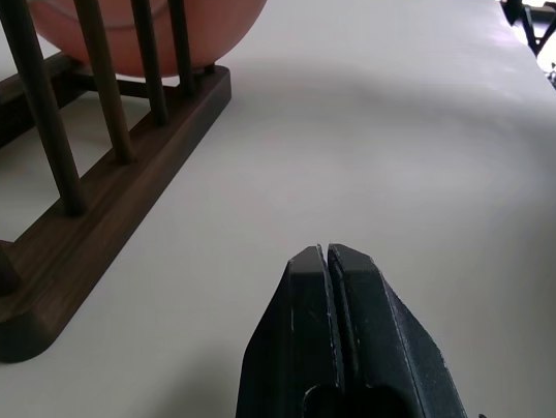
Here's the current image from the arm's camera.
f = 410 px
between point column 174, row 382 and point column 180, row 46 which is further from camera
Point column 180, row 46.
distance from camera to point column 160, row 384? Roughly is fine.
121 mm.
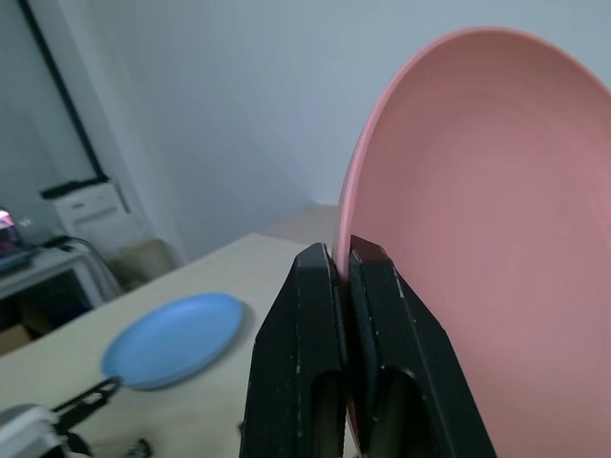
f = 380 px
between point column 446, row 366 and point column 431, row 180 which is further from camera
Point column 431, row 180.
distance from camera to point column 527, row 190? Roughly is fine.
156 mm.
